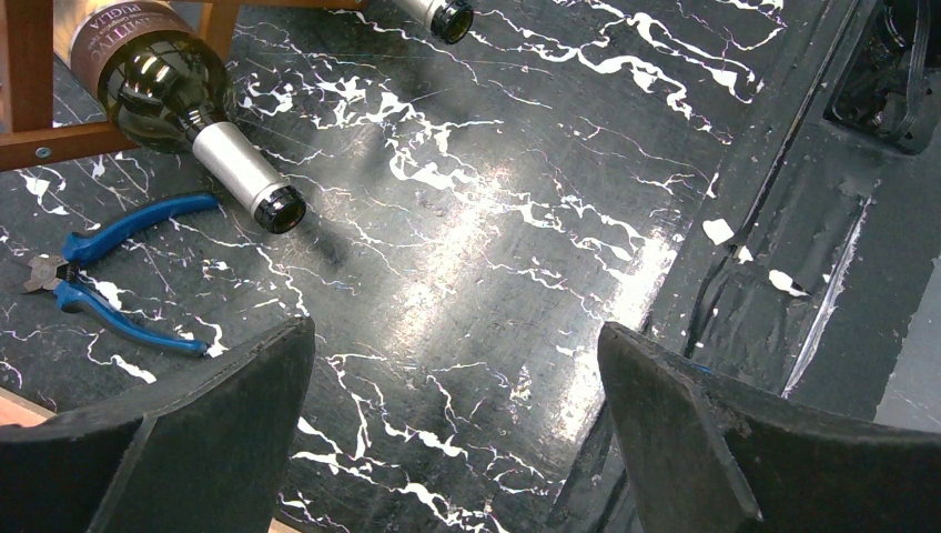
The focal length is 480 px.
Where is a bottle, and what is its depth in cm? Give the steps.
Pixel: (148, 69)
Edges: (141, 145), (224, 65)
Apparent size = √((224 - 141)² + (145 - 65)²) = 115 px
True size ≈ 6.8 cm
Distance from the camera = focal length · true size / apparent size = 480 · 6.8 / 115 = 28.4 cm
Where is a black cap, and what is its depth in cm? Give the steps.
Pixel: (279, 211)
Edges: (264, 227), (299, 193)
Apparent size = √((299 - 264)² + (227 - 193)²) = 49 px
True size ≈ 2.7 cm
Distance from the camera = focal length · true size / apparent size = 480 · 2.7 / 49 = 26.4 cm
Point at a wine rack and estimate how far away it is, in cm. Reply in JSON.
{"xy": [37, 143], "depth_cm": 27.4}
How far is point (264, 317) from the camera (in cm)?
34.0
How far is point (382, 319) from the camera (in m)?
0.337
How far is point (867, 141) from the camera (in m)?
0.350
